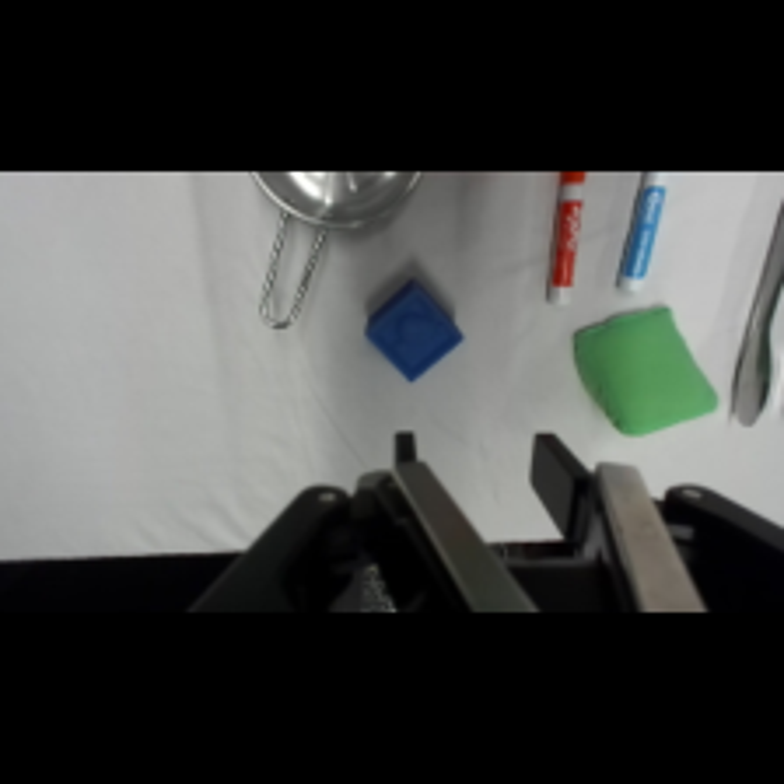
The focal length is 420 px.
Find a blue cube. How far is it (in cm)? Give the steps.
Position in the image: (414, 330)
Endpoints: (385, 357), (440, 303)
Span in pixels = sqrt((440 - 385)^2 + (357 - 303)^2) = 77 px
Actual span: about 6.0 cm
Distance = focal length * actual span / span in pixels = 420 * 6.0 / 77 = 32.7 cm
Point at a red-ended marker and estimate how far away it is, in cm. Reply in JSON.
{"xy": [565, 236], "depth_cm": 34.5}
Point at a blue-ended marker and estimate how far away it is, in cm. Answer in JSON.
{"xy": [642, 232], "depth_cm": 34.5}
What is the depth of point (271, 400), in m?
0.404
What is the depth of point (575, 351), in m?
0.388
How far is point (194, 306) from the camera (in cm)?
37.1
